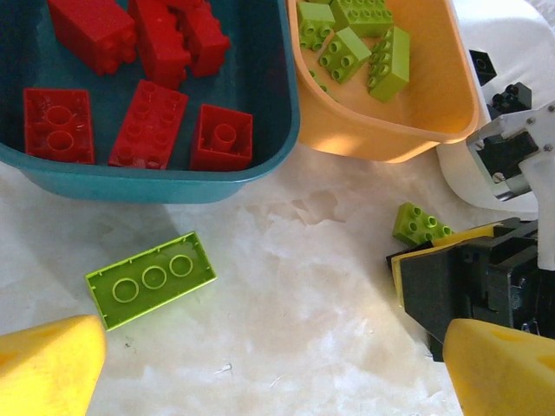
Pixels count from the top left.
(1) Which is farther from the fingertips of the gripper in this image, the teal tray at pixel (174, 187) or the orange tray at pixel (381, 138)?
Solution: The orange tray
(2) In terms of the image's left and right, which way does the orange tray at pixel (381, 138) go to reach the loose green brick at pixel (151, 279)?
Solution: Left
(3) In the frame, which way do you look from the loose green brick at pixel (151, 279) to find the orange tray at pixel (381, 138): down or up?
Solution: Up
